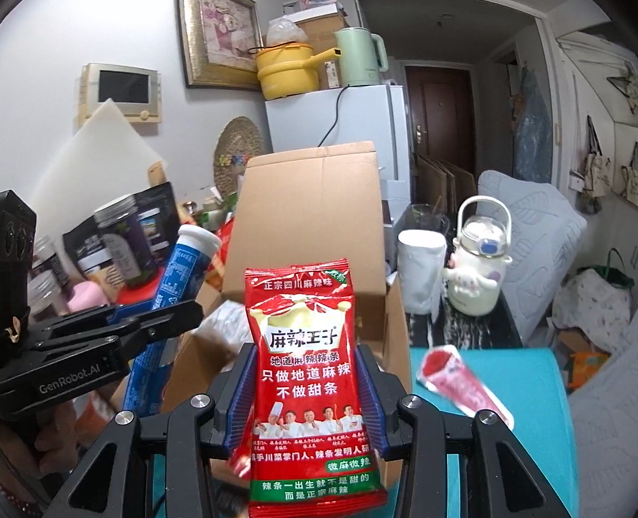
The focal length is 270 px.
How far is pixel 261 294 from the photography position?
13.6cm

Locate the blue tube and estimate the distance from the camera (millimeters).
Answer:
(174, 283), 150 millimeters

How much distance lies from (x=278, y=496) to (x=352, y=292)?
10.3 centimetres

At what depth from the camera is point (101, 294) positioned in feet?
1.028

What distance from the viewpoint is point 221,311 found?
0.308m

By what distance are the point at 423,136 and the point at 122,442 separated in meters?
3.930

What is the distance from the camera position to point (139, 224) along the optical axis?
277mm

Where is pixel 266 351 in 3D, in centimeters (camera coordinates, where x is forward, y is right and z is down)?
(11.3, -2.4, 4.2)

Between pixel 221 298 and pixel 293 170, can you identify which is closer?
pixel 221 298

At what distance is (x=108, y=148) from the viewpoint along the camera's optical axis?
0.381 metres

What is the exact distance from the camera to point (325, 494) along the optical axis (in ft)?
0.223

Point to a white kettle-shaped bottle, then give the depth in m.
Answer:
[480,271], 0.349 m

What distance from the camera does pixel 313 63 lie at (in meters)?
0.732

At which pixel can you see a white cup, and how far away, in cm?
(422, 271), 38.7 cm

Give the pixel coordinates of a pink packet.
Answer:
(463, 382)

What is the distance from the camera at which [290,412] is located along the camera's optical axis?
9.4 cm

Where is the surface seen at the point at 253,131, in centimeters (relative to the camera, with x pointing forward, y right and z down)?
(67.0, -17.8, -36.2)

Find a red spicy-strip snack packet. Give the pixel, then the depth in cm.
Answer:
(308, 374), 10.6 cm

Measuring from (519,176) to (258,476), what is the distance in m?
2.159

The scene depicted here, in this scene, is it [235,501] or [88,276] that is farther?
[88,276]

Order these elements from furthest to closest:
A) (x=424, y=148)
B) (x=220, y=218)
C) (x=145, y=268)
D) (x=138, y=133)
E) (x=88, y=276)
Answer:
1. (x=424, y=148)
2. (x=220, y=218)
3. (x=138, y=133)
4. (x=88, y=276)
5. (x=145, y=268)

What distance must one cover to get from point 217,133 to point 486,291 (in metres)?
0.851
